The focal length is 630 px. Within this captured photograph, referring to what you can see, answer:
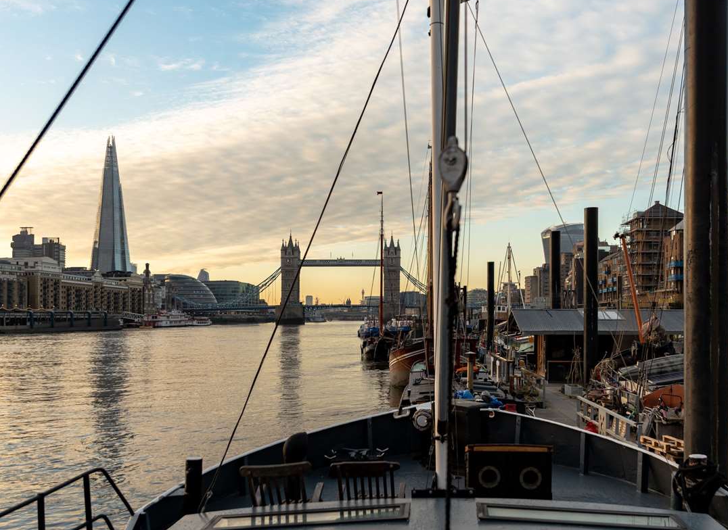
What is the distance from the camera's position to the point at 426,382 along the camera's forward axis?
59.5ft

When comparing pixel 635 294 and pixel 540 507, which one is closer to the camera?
pixel 540 507

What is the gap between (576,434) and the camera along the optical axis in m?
10.1

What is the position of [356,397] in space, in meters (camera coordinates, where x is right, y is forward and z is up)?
(-0.44, 42.20, -8.96)

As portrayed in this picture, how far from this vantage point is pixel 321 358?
7843 centimetres

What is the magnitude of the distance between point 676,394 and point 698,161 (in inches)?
525

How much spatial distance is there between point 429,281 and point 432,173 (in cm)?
1630

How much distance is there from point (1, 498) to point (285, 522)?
59.8 ft

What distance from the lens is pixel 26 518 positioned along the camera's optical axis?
1754 cm

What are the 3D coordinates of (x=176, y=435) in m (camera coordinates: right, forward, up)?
(-8.43, 28.64, -7.73)

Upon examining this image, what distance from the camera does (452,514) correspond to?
5435 millimetres

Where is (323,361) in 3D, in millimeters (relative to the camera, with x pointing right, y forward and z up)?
(-4679, 74202, -11452)

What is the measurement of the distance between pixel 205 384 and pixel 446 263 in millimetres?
48215

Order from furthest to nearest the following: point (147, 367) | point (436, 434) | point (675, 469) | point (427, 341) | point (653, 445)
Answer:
point (147, 367) → point (427, 341) → point (653, 445) → point (675, 469) → point (436, 434)

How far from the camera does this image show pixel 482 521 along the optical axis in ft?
16.5

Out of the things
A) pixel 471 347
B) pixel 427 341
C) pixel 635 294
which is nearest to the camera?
pixel 635 294

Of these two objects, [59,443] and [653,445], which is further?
[59,443]

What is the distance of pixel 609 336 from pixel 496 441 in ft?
93.8

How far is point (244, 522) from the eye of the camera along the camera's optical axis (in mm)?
5291

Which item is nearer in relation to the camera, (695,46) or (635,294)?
(695,46)

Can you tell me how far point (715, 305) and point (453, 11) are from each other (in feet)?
20.9

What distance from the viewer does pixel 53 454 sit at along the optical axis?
25446 mm

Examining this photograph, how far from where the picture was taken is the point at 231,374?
57.9 m
